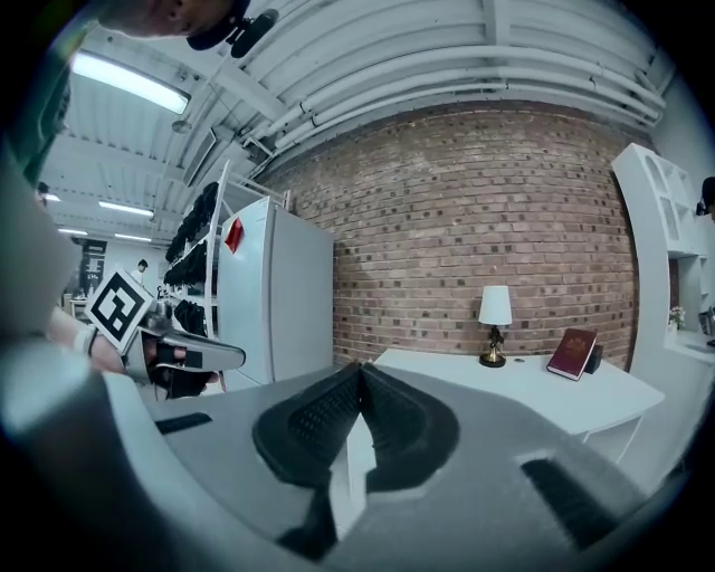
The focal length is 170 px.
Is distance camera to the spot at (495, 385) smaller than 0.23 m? no
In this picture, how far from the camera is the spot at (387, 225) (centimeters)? 102.4 cm
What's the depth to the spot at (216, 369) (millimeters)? 145 mm
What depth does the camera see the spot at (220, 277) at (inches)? 31.7 in
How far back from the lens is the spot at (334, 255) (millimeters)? 1191 mm
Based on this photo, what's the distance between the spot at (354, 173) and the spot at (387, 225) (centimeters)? 52.1 cm
